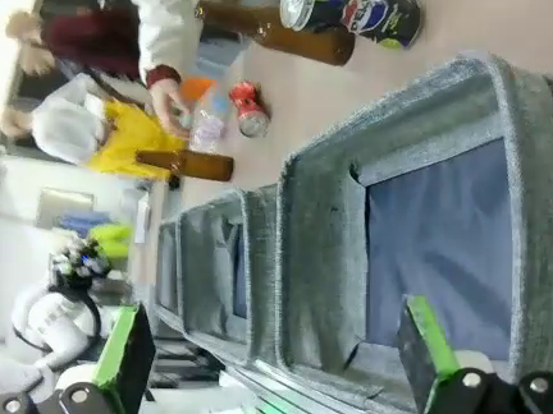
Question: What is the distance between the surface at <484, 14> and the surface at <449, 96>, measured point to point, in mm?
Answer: roughly 119 mm

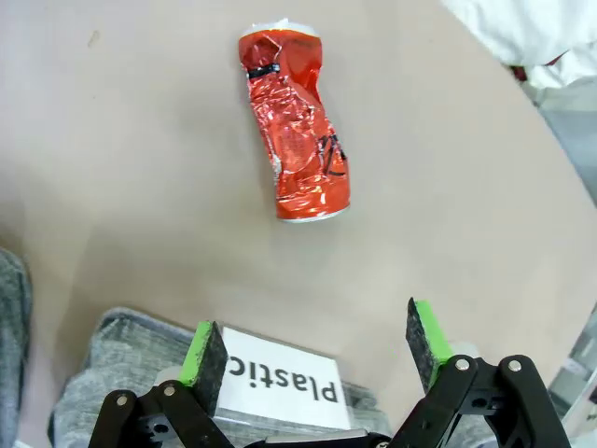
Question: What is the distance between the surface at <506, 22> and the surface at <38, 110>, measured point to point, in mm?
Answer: roughly 431 mm

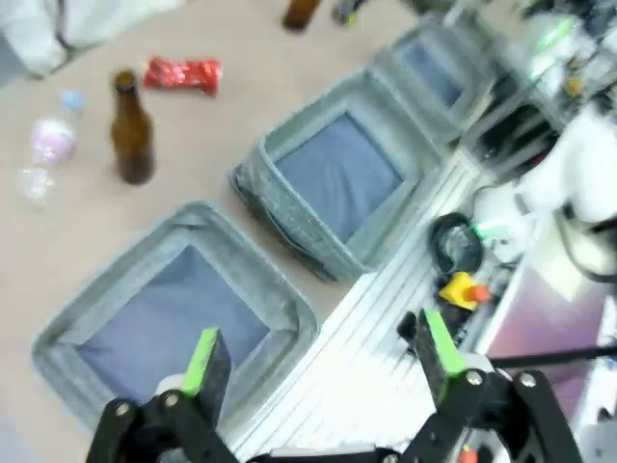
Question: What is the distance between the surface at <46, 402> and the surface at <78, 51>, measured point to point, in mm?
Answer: roughly 636 mm

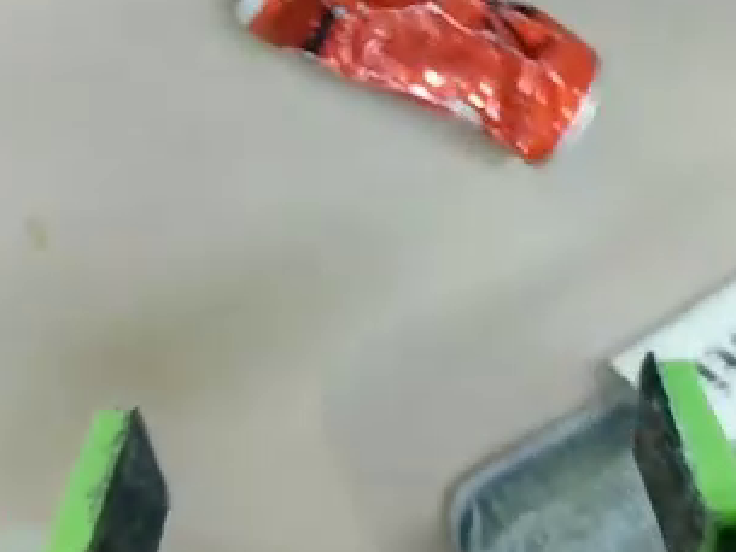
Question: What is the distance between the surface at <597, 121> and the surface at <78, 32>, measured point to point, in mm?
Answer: roughly 211 mm

